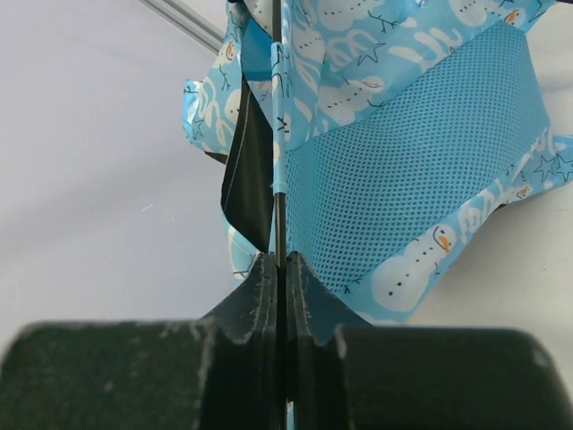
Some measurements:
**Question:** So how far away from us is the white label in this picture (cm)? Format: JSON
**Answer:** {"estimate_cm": null}

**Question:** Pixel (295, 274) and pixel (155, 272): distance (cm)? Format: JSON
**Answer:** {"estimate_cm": 53.0}

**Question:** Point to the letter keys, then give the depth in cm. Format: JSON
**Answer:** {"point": null, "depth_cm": null}

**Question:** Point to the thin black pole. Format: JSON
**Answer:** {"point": [279, 225]}

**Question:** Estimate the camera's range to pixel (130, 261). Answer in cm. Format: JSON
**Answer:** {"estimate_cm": 56.6}

